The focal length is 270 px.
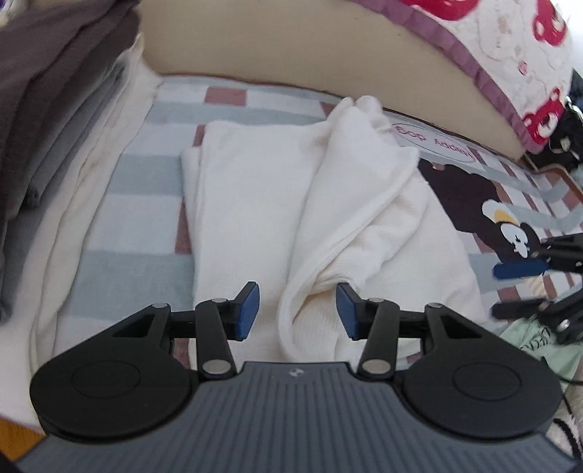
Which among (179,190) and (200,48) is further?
(200,48)

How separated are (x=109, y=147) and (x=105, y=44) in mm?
130

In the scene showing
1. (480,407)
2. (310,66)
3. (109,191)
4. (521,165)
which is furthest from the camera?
(521,165)

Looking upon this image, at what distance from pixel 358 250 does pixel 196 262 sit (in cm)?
12.9

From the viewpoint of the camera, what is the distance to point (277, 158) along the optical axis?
30.0 centimetres

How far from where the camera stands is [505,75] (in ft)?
1.361

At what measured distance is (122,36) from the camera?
218mm

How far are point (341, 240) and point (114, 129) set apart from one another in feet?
1.015

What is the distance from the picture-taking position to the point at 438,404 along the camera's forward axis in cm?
4.4

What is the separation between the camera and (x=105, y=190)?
232 millimetres

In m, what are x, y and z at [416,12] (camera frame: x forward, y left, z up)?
(0.335, -0.216, 0.398)

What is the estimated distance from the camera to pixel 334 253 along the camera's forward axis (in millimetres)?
202

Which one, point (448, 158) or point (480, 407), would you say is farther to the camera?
point (448, 158)

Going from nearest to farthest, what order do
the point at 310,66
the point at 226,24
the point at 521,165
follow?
the point at 226,24 → the point at 310,66 → the point at 521,165

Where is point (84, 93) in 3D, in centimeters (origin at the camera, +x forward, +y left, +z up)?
(20.1, 23.4, 15.2)

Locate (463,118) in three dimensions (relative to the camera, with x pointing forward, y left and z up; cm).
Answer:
(54.2, -41.5, 28.3)

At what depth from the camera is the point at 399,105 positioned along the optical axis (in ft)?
1.719

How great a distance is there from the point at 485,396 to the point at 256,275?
7.21 inches

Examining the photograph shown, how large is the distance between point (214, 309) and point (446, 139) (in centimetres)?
66.3

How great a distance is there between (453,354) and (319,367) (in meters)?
0.037

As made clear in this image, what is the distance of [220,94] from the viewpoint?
39.6 centimetres

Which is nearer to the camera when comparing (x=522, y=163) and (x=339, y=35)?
(x=339, y=35)

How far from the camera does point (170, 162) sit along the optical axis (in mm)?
279
